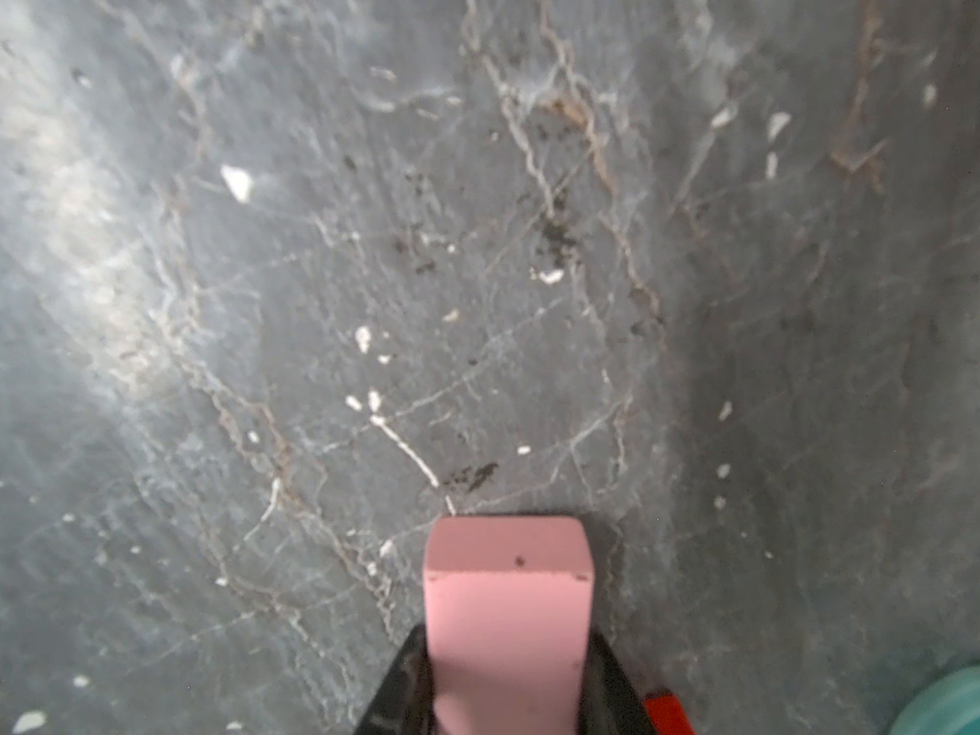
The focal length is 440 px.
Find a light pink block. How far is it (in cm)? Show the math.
Location: (509, 571)
Edges: (429, 653), (584, 653)
Size in pixels = 584 - 429 = 155 px
Real size: about 2.8 cm
Depth = focal length * real size / size in pixels = 440 * 2.8 / 155 = 7.9 cm
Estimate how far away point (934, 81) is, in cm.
7.7
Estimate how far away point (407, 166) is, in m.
0.069
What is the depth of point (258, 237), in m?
0.069
